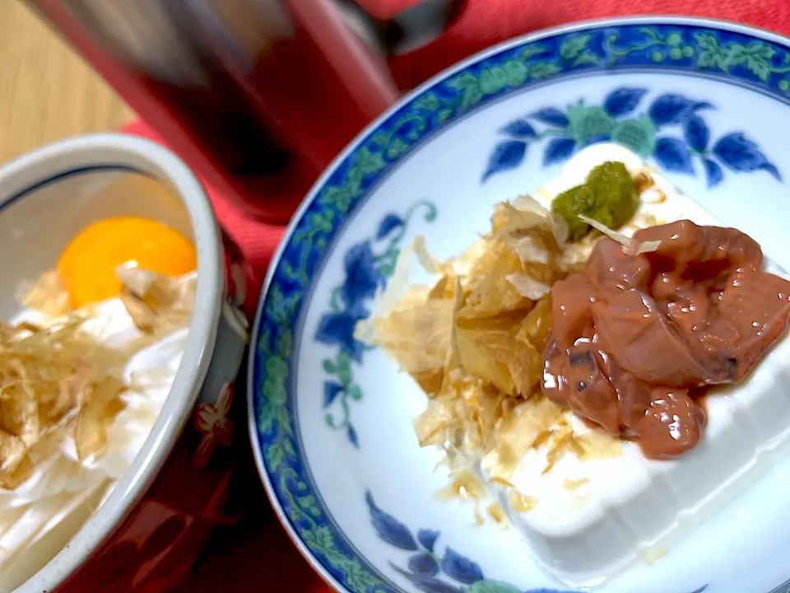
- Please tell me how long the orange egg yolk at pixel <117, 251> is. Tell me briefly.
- Best guess, 0.037 m.
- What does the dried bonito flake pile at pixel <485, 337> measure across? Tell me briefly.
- Roughly 0.046 m.
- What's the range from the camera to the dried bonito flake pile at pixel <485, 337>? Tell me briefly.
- It's about 0.267 m away.
